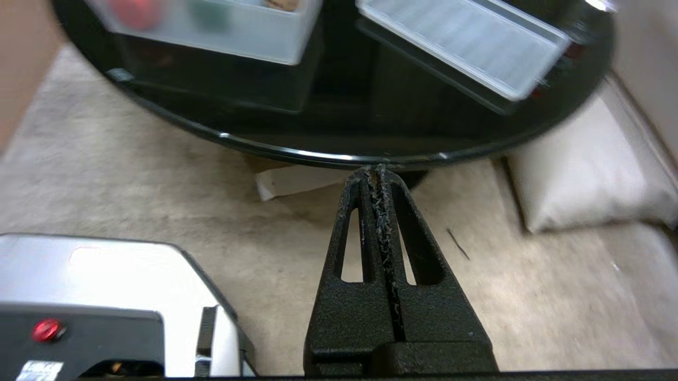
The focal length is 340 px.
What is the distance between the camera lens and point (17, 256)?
45.7cm

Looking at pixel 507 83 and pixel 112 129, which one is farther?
pixel 112 129

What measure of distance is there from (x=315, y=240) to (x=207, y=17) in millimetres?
490

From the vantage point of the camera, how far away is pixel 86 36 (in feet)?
1.420

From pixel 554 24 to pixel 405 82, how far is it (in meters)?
0.297

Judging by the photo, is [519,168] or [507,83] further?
[519,168]

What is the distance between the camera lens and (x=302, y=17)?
39.1 centimetres

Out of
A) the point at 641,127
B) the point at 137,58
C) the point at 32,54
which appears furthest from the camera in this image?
the point at 32,54

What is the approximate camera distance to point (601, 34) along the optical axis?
54.0cm

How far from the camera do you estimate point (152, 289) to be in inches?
17.88

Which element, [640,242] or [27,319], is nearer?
[27,319]

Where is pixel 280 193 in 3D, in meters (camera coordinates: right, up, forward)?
(-0.144, -0.012, 0.807)

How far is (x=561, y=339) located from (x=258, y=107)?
742 millimetres

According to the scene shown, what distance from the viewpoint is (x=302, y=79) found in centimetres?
43.3

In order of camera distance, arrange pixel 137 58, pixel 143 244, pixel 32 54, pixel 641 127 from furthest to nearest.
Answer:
pixel 32 54 → pixel 641 127 → pixel 143 244 → pixel 137 58

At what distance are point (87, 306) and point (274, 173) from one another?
47.0 cm

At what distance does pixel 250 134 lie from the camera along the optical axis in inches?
14.90

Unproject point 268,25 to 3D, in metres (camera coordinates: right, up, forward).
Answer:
(-0.084, 0.186, 0.392)

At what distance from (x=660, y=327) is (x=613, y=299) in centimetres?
10.3

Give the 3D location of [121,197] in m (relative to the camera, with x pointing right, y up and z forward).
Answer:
(-0.497, -0.019, 0.770)

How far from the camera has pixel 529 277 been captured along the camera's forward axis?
0.761m

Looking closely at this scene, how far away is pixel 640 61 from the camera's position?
2.768ft

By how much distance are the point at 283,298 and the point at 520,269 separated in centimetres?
52.7
